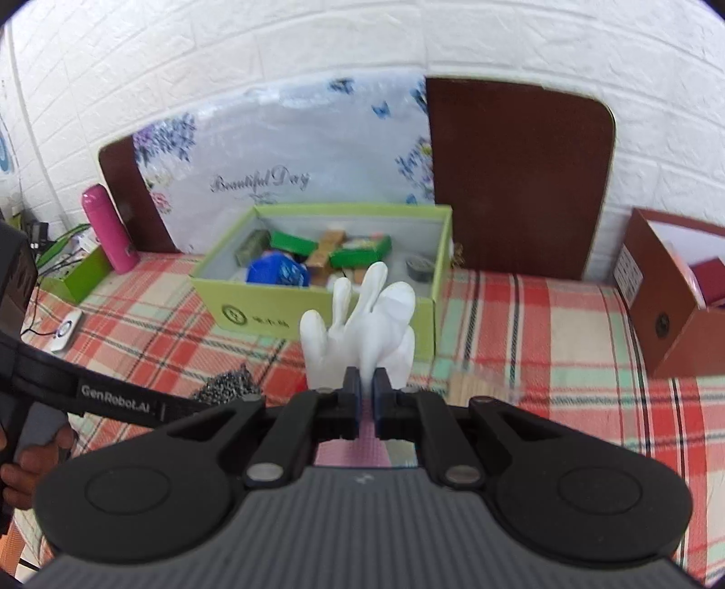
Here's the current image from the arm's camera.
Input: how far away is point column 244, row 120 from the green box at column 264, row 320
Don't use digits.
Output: Two hundred fifty-five millimetres
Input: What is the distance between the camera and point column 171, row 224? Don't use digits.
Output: Five hundred thirty-five millimetres
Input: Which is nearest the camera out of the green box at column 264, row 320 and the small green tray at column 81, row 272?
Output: The green box
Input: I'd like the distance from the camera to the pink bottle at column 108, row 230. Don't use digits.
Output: Five hundred twenty millimetres
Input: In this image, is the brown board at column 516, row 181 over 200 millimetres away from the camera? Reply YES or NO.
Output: YES
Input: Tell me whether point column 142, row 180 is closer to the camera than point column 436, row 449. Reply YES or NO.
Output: NO
